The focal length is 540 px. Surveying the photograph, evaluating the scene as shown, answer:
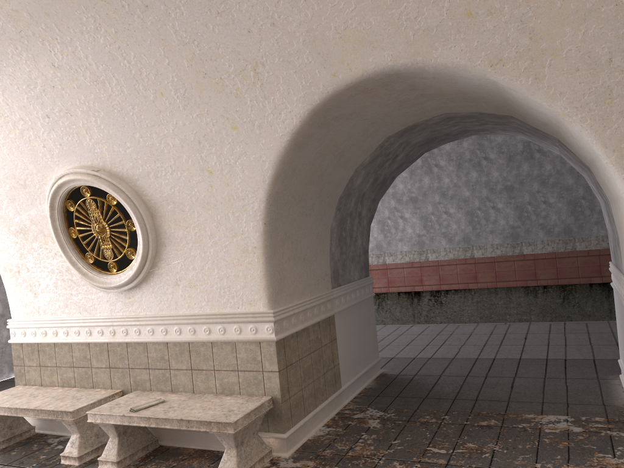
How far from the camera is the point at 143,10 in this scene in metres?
3.60

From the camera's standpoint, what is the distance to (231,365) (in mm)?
4729

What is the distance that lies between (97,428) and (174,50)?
352 centimetres

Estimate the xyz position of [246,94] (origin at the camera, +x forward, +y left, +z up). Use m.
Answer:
(3.91, 0.47, 1.01)

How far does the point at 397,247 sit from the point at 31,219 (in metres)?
8.51

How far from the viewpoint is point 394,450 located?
14.6 feet

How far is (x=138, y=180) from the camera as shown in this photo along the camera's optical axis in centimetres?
472

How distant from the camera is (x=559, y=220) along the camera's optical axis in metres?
11.0

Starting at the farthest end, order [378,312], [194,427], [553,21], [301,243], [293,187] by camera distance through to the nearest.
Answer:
[378,312]
[301,243]
[293,187]
[194,427]
[553,21]

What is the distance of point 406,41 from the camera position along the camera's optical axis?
3345mm

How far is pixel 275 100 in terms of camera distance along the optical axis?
3873mm

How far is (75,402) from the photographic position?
4.99m

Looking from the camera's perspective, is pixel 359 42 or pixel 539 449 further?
pixel 539 449

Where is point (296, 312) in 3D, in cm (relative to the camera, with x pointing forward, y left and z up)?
(488, 14, -71)

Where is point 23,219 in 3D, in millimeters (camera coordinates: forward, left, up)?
(5470, 2921, 145)

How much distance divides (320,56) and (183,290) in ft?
8.12

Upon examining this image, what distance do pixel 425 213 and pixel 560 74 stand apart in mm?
8908

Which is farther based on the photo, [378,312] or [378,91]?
[378,312]

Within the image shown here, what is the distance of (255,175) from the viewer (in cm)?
428

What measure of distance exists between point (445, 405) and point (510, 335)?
3.29 meters

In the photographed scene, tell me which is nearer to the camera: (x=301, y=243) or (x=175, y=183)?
(x=175, y=183)

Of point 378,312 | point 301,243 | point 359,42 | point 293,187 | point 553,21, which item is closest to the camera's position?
point 553,21

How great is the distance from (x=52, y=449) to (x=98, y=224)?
2.25 meters
